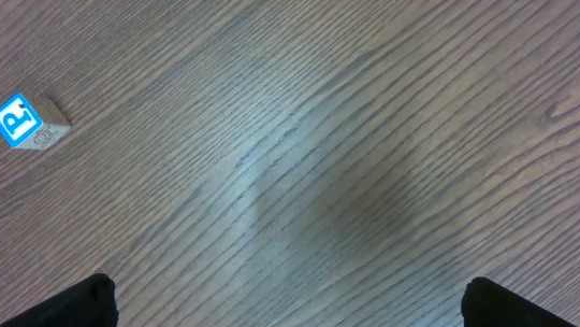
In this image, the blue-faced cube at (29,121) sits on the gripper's left.
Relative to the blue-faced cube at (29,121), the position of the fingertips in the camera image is lower.
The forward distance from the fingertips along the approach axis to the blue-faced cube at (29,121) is 16.7 centimetres.
